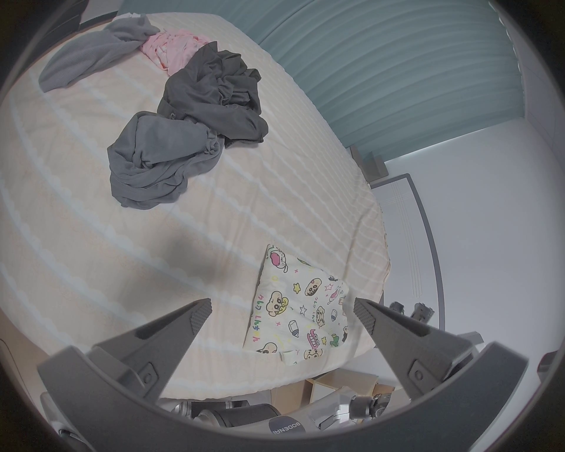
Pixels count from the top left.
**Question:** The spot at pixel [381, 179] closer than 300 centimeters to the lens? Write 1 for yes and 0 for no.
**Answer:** 1

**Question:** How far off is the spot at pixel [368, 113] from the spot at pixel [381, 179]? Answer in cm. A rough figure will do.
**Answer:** Looks like 69 centimeters.

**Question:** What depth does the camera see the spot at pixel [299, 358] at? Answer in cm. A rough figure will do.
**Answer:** 27 centimeters or so.

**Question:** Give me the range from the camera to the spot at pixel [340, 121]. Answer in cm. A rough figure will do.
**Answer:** About 126 centimeters from the camera.

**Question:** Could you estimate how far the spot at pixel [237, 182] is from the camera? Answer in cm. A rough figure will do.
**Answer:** Estimated at 29 centimeters.

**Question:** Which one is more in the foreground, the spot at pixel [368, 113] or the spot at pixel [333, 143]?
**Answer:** The spot at pixel [333, 143] is closest.

